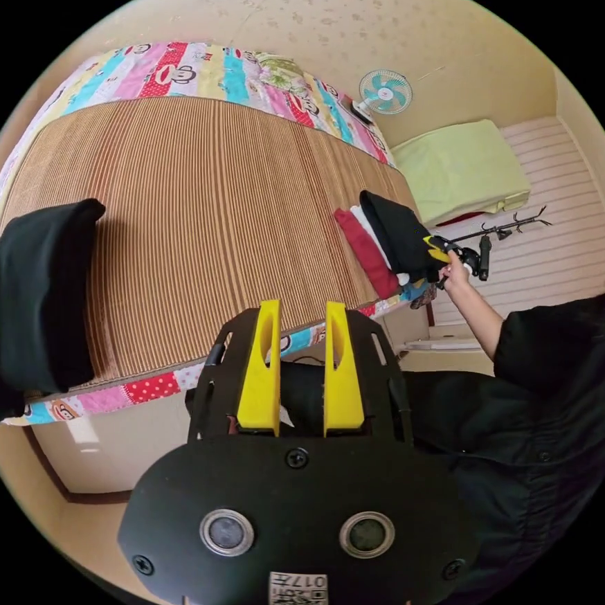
<question>Measure the straight-line distance from the striped bamboo bed mat at pixel (213, 210) to the spot at (348, 154). Give it in centimetres.</question>
<answer>Roughly 75 centimetres.</answer>
<question>Measure the straight-line distance from the spot at (266, 171) to the spot at (319, 172). Give it in centimetres.</question>
<answer>Roughly 23 centimetres.</answer>
<question>Measure the straight-line distance from the spot at (380, 244) to the spot at (424, 162). Give it in centimetres.</question>
<answer>Roughly 191 centimetres.</answer>
<question>Measure the straight-line distance from the spot at (342, 236) to the spot at (438, 168). Give it in centimetres.</question>
<answer>Roughly 194 centimetres.</answer>
<question>depth of the spot at (438, 168)
Give it in centimetres.</question>
<answer>Maybe 144 centimetres.</answer>
<question>Is it the spot at (424, 162) or the striped bamboo bed mat at pixel (213, 210) that's closer to the camera?</question>
<answer>The striped bamboo bed mat at pixel (213, 210).</answer>
<question>What's the z-distance of the spot at (380, 244) from the camera in centimetres?</question>
<answer>The camera is 60 centimetres from the spot at (380, 244).</answer>
<question>Could you estimate how far the spot at (266, 171) is from the camera in centimetres?</question>
<answer>It's about 49 centimetres away.</answer>
